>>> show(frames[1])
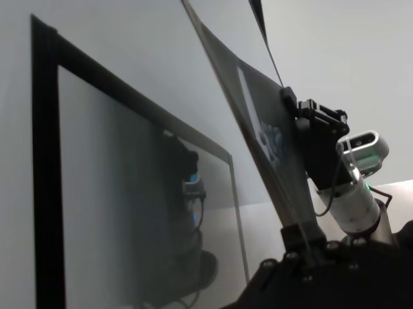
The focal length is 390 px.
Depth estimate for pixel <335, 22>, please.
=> 1.57 m
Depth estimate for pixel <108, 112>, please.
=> 0.21 m
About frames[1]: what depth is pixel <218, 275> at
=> 0.32 m
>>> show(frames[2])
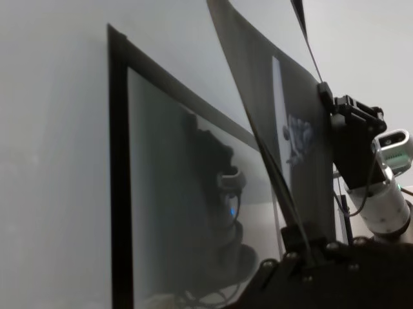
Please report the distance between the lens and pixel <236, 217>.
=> 0.28 m
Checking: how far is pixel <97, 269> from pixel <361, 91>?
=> 1.56 m
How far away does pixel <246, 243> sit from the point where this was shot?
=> 0.30 m
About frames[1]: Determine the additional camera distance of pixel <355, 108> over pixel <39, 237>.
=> 1.35 m
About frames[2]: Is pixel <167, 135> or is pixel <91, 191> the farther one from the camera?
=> pixel <167, 135>
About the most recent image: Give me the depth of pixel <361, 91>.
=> 1.54 m
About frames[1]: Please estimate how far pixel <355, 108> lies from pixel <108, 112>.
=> 1.44 m
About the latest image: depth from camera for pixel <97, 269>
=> 0.15 m
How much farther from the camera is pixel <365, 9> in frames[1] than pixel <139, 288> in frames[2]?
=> 1.36 m
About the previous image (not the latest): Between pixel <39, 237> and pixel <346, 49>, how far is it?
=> 1.58 m
